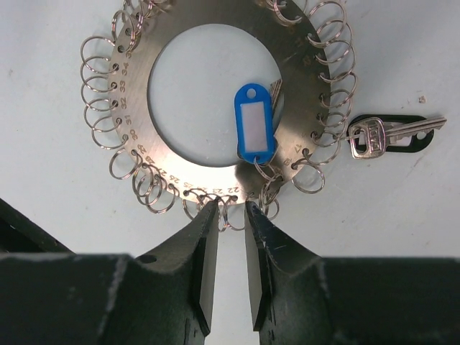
Q1. How far do the fingertips need to slide left or right to match up with the blue key tag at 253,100? Use cm.
A1. Right 1.3 cm.

Q2. How far off is the small silver key at 379,136 from the hand's fingertips? Use cm.
A2. Approx. 9.9 cm.

Q3. Tell me how far into the scene the blue key tag sits, measured from the camera. Use cm.
A3. Approx. 17.1 cm.

